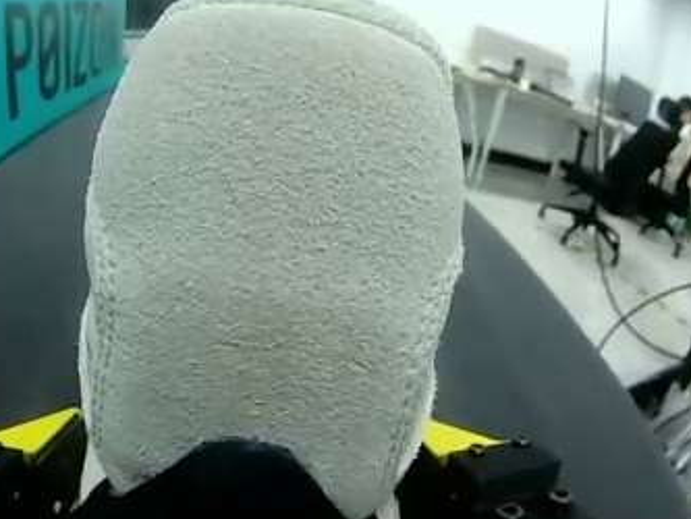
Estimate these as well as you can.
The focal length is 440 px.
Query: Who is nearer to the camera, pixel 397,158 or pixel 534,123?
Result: pixel 397,158
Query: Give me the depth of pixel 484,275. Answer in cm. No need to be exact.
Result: 26 centimeters
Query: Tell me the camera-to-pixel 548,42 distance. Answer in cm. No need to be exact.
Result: 318 centimeters
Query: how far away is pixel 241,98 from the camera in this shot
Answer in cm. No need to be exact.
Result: 6 centimeters
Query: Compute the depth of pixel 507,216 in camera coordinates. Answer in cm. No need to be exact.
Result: 263 centimeters
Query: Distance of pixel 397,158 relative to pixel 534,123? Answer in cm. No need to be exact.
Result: 398 centimeters
